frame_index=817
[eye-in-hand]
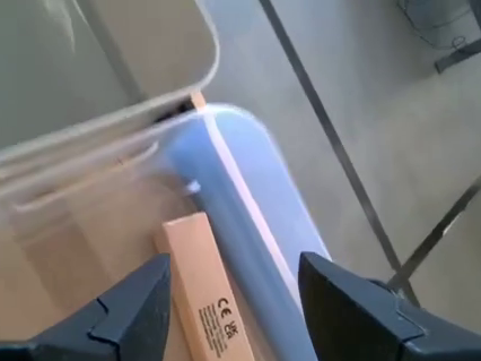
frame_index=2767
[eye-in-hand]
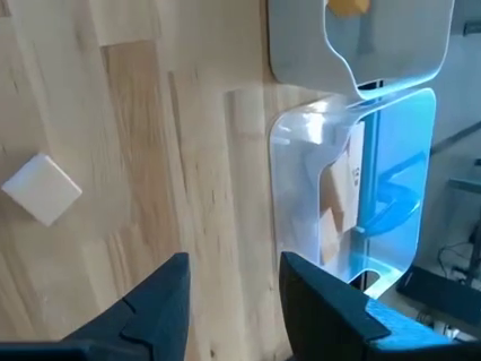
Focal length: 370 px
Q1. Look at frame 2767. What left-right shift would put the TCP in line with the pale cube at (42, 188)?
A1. left by 10.4 centimeters

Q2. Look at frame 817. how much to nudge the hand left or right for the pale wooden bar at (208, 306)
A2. left by 0.8 centimeters

